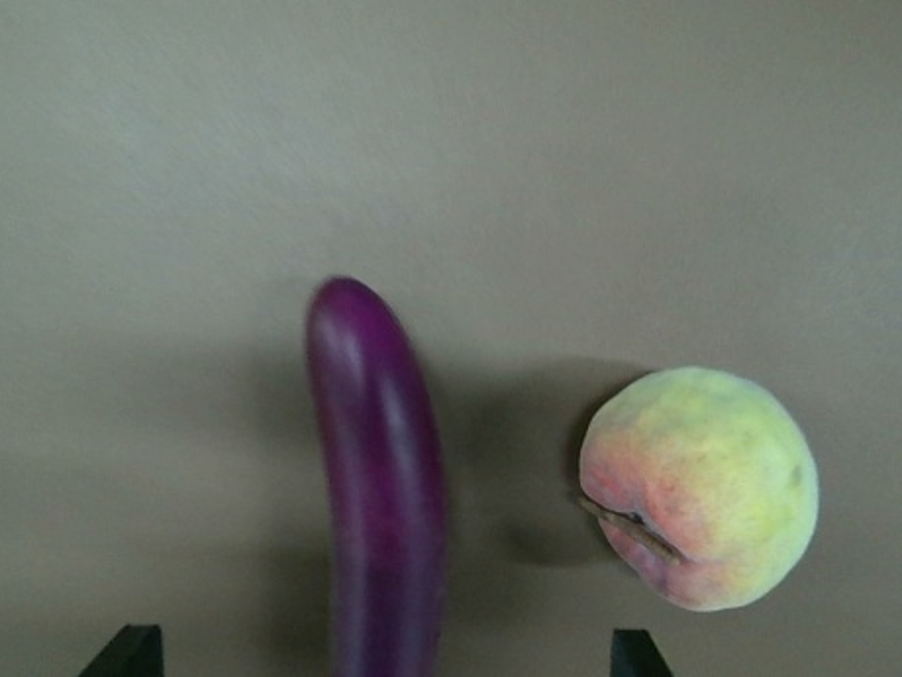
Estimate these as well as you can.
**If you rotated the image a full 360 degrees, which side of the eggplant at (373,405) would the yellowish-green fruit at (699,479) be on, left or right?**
right

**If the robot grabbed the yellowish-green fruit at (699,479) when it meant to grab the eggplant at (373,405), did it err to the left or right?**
right

